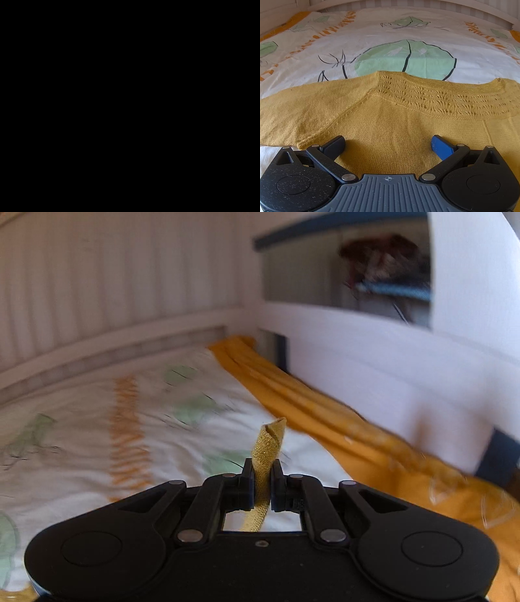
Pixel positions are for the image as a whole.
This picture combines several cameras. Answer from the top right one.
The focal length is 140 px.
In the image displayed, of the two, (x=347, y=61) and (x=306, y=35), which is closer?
(x=347, y=61)

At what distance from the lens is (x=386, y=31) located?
0.474 m

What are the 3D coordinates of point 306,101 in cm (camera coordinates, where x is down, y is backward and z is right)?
(-0.8, -17.3, -12.3)

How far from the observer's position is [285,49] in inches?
16.46

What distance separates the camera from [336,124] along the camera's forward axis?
0.143 meters

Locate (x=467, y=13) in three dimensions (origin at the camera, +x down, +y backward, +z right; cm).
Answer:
(-68.4, -69.6, 57.9)

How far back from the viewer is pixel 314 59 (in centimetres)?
30.2

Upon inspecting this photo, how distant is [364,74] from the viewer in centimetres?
23.2

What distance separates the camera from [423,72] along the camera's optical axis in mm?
226

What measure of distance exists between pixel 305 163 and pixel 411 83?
170 millimetres

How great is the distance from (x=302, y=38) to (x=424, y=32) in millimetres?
549

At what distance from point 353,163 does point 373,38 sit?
0.406 metres

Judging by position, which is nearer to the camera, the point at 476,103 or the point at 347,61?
the point at 476,103

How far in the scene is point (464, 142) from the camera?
11.3 cm

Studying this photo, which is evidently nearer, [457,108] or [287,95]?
[457,108]

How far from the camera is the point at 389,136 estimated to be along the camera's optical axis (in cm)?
13.0

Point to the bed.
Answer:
(407,30)

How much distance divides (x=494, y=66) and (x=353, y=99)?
317mm
